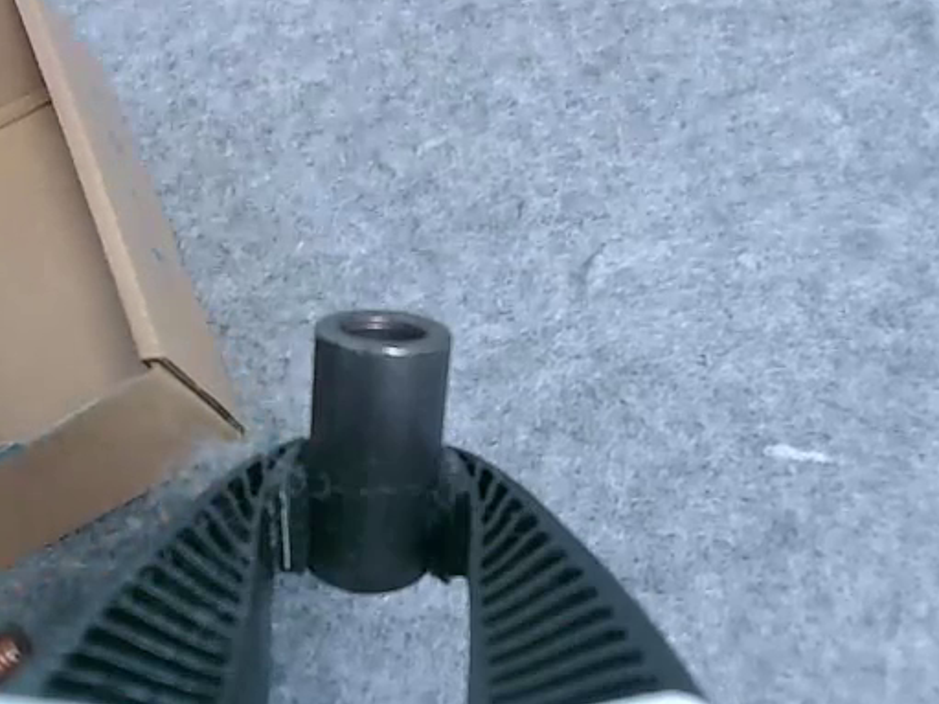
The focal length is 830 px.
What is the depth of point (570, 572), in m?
0.097
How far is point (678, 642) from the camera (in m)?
0.177
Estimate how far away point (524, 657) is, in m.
0.086
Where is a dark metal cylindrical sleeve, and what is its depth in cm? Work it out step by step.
Pixel: (383, 363)
Edges: (364, 591), (382, 312)
Apparent span = √((382 - 364)² + (591 - 312)²) = 280 px
True span ≈ 4.0 cm
Depth = focal length × true span / apparent span = 830 × 4.0 / 280 = 11.9 cm
